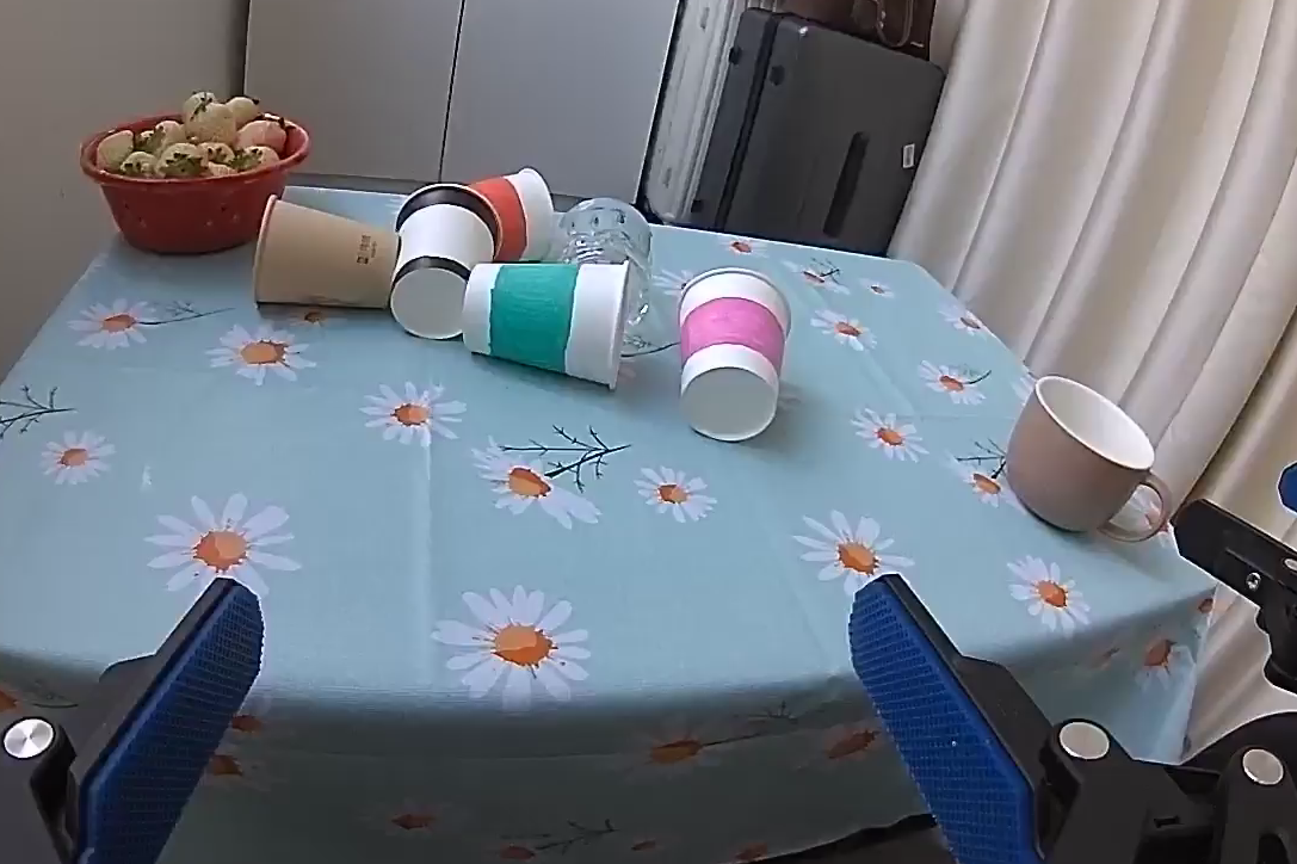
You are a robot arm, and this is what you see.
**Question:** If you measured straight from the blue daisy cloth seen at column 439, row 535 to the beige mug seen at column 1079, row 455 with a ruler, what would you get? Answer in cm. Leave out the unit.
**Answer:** 37.2

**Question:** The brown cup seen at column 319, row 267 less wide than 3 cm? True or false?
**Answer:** false

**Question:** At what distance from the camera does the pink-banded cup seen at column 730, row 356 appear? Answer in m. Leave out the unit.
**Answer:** 0.401

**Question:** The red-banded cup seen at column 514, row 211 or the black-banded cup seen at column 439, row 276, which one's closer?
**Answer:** black-banded cup

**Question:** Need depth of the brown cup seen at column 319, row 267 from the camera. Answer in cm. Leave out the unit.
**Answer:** 43.9

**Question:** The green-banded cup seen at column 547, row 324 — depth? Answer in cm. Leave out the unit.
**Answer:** 41.8

